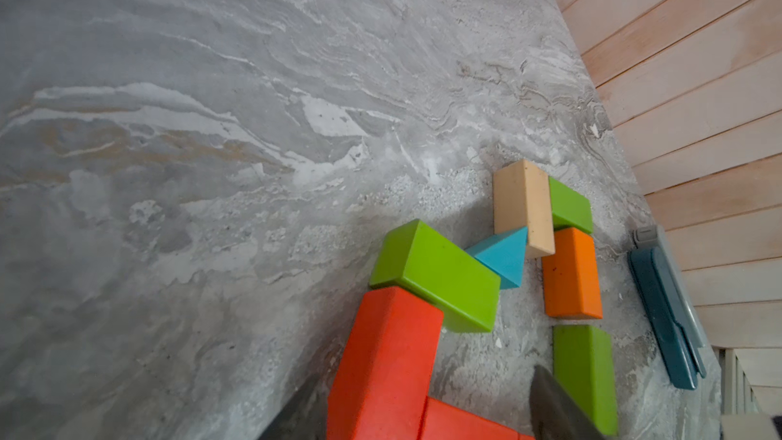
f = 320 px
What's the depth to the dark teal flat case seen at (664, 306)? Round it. 34 cm.
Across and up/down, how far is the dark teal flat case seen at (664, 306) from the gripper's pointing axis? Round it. It's 25 cm right and 16 cm down in the gripper's frame.
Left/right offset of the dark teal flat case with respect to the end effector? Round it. About 25 cm right.
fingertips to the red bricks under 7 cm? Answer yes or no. yes
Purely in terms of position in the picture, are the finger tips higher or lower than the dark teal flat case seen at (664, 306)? The finger tips are lower in the picture.
